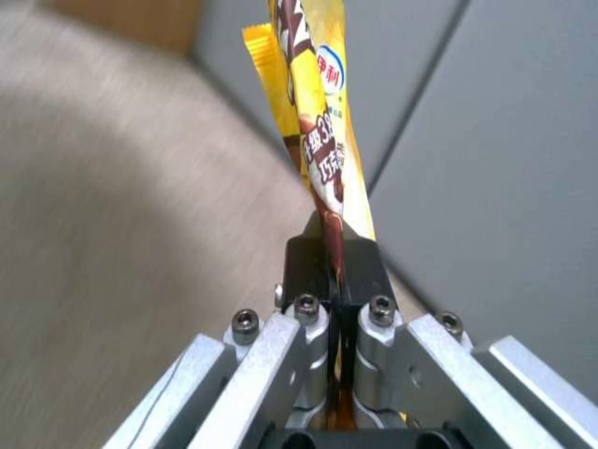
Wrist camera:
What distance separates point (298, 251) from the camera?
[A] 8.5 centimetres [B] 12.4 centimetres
B
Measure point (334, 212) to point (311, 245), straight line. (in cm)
1.8 centimetres
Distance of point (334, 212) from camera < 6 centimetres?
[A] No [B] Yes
A
